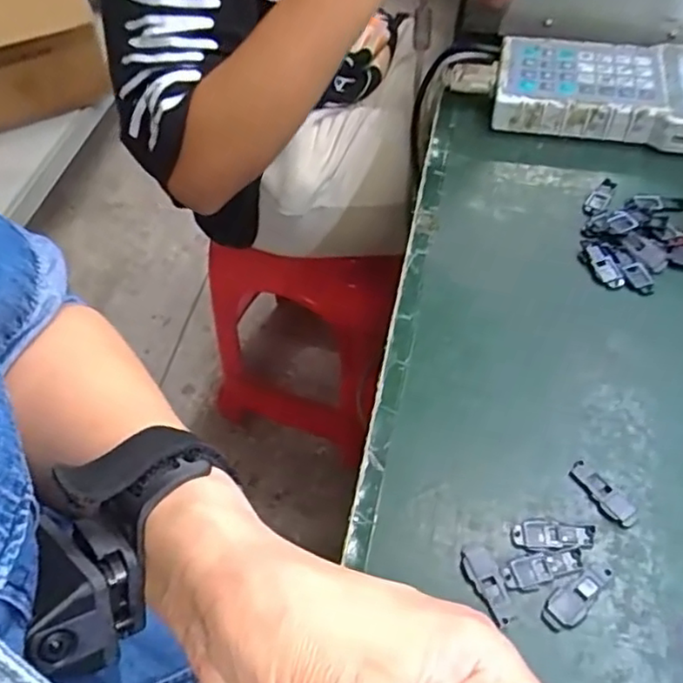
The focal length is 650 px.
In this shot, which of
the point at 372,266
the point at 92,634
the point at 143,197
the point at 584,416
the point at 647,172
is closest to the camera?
the point at 92,634

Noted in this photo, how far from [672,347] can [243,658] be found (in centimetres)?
31.8

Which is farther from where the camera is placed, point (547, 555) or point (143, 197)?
point (143, 197)

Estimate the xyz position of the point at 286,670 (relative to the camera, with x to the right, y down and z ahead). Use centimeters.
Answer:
(-1.5, 8.7, 17.0)

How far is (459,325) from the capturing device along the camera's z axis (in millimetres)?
404

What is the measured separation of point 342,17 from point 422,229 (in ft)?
0.737

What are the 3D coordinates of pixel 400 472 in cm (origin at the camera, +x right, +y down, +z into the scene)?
(3.2, 7.0, 34.5)

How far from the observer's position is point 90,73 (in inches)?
52.03

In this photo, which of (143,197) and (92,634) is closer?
(92,634)

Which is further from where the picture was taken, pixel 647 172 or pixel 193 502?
pixel 647 172

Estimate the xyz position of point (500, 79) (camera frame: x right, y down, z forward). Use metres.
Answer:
(0.124, -0.203, 0.518)

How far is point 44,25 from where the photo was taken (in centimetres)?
125.8

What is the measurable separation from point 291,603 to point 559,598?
6.80 inches

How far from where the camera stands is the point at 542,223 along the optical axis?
0.456 meters

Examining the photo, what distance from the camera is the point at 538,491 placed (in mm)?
334

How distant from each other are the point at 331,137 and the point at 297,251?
0.155 metres

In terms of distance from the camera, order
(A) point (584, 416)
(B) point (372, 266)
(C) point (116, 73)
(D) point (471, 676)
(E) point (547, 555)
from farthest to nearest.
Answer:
(B) point (372, 266), (C) point (116, 73), (A) point (584, 416), (E) point (547, 555), (D) point (471, 676)

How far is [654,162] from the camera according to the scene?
49.3cm

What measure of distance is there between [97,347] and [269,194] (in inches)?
16.58

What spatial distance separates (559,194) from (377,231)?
30.3 cm

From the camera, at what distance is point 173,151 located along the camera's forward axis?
1.847 ft

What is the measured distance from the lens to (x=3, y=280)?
28.8cm

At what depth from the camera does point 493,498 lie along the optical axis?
334mm
